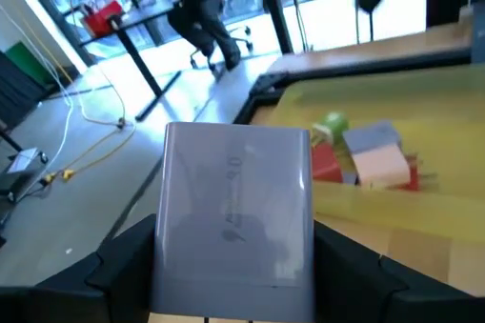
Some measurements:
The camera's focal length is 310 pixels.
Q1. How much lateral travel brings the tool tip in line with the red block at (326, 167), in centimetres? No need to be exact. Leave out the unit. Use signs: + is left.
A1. -13

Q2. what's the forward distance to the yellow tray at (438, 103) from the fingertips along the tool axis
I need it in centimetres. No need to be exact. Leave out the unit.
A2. 29

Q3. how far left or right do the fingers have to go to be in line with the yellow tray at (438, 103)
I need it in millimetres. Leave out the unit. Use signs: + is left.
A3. -287

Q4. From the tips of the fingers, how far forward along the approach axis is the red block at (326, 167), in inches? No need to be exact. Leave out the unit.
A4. 9

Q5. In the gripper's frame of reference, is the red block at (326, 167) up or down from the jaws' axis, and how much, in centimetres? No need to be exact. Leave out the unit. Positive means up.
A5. -5

